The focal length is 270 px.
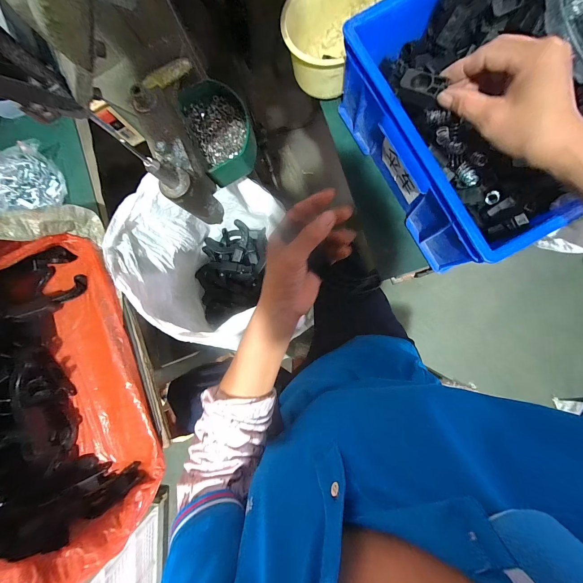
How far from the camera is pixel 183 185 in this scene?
0.303m

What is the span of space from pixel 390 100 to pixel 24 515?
0.760 metres

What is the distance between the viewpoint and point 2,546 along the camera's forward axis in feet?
1.216

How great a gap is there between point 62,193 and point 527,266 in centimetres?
149.5

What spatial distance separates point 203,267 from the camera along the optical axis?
0.817 m

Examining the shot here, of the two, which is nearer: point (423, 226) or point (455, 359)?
point (423, 226)

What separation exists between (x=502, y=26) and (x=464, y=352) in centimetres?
115.7

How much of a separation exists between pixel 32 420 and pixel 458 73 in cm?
69.6

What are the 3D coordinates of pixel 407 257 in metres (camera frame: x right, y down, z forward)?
(0.199, -0.059, 0.460)

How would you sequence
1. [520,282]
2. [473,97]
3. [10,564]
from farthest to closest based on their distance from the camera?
1. [520,282]
2. [10,564]
3. [473,97]

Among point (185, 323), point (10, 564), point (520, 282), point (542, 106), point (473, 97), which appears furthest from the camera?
point (520, 282)

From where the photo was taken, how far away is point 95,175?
1.615 feet

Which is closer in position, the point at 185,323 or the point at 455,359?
the point at 185,323

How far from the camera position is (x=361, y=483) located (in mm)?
196

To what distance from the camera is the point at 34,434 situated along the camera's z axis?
41.0cm

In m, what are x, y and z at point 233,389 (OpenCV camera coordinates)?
(-0.066, 0.113, 0.307)

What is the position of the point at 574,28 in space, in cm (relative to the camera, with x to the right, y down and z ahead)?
(29.0, -27.1, 27.6)

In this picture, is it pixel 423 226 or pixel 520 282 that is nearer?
pixel 423 226

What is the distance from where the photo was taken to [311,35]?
417 millimetres

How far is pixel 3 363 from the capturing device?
429 mm

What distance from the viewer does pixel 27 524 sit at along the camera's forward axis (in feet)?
1.312

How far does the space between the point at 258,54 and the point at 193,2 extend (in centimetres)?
71.3

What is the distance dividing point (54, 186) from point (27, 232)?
0.140 metres
